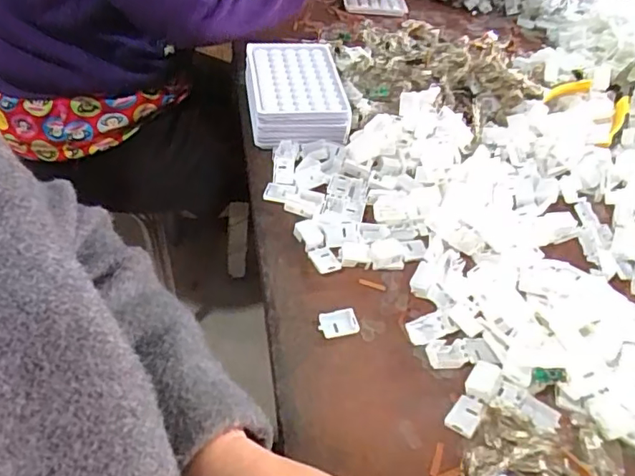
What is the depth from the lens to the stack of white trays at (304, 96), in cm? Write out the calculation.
Edges: (300, 42), (300, 143)
Actual size across the view ~ 10.7 cm
Size in pixels = 143 - 42 = 101 px
Focal length ~ 540 px
Distance from the camera = focal length * actual size / size in pixels = 540 * 10.7 / 101 = 57.2 cm
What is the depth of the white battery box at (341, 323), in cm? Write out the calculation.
Edges: (317, 329), (358, 320)
Actual size across the view ~ 3.1 cm
Size in pixels = sqrt((358 - 317)**2 + (329 - 320)**2) = 42 px
Distance from the camera = focal length * actual size / size in pixels = 540 * 3.1 / 42 = 39.9 cm
